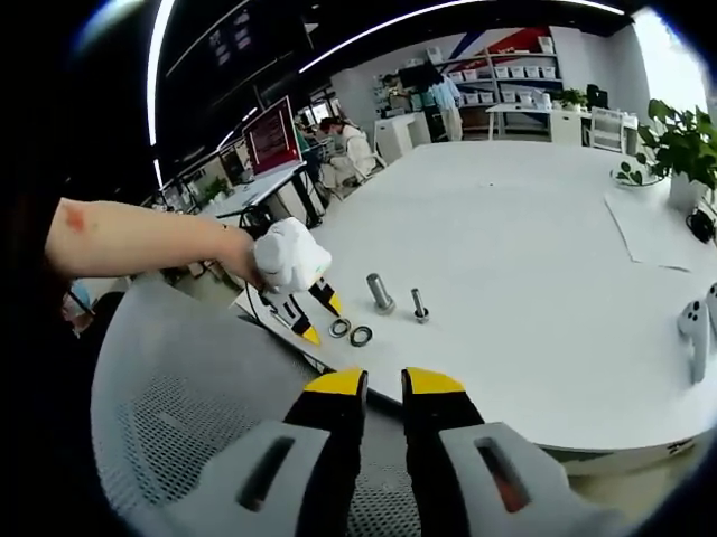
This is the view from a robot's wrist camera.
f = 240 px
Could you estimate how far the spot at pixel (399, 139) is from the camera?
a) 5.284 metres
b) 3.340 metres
b) 3.340 metres
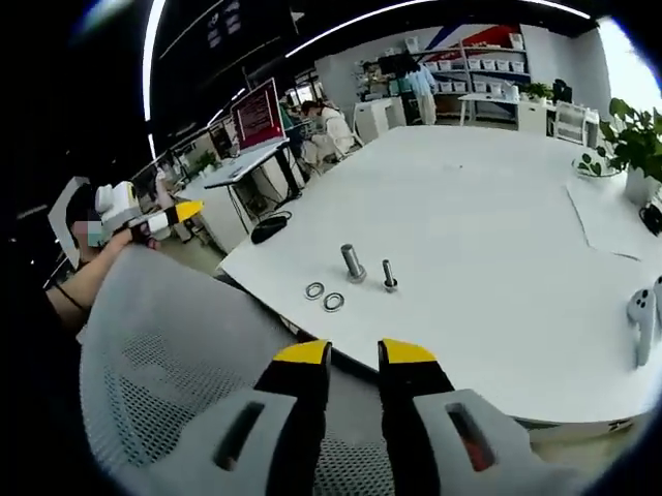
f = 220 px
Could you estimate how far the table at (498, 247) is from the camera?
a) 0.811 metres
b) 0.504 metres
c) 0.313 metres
c) 0.313 metres
